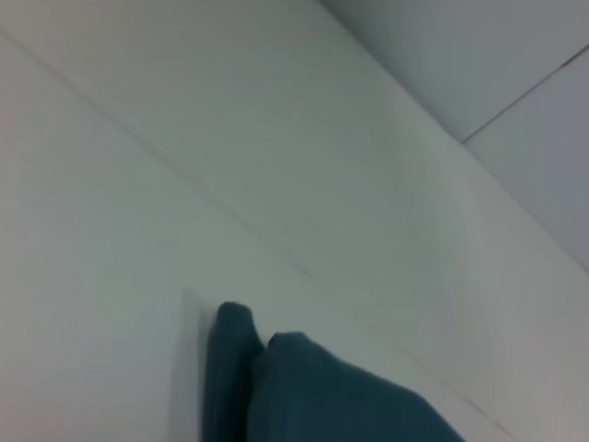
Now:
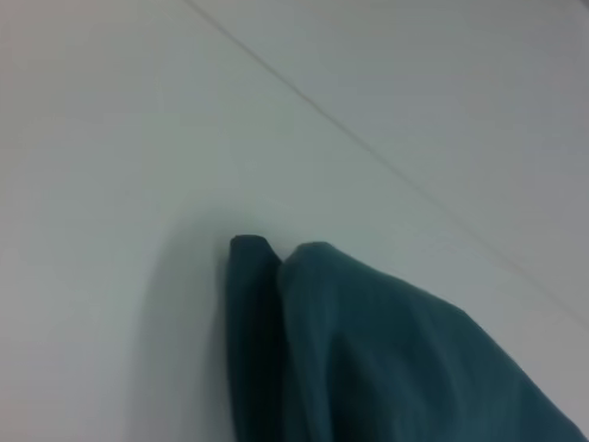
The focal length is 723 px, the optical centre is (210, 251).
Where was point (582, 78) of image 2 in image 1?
[374, 122]
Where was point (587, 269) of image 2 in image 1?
[379, 282]
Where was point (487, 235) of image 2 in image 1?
[270, 237]
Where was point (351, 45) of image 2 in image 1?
[121, 42]
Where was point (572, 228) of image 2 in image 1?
[364, 244]
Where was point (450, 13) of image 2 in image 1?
[238, 42]
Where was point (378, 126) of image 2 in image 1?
[149, 119]
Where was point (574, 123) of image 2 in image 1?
[366, 156]
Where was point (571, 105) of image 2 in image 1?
[363, 142]
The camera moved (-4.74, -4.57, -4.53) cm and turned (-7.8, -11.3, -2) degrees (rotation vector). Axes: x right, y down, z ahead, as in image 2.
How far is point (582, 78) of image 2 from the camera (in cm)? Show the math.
Same point in image 1: (374, 122)
Lens distortion: small
With the camera's turn undone = (374, 122) rotated by (7.8, 11.3, 2) degrees = (549, 13)
Shift in y = 13 − 78 = -65 px
Pixels from centre = 13 − 251 = -238 px
Depth = (focal length × move down − pixels from centre × move ahead) / shift = (723 × (-4.57) − (-238) × (-4.53)) / (-65) = (-3304.11 − 1078.14) / (-65) = -4382.25 / (-65) = 67.4 cm
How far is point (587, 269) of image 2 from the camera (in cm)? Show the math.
Same point in image 1: (379, 282)
Lens distortion: small
With the camera's turn undone = (379, 282) rotated by (7.8, 11.3, 2) degrees = (540, 191)
Shift in y = 191 − 269 = -78 px
Pixels from centre = 191 − 251 = -60 px
Depth = (focal length × move down − pixels from centre × move ahead) / shift = (723 × (-4.57) − (-60) × (-4.53)) / (-78) = (-3304.11 − 271.8) / (-78) = -3575.91 / (-78) = 45.8 cm
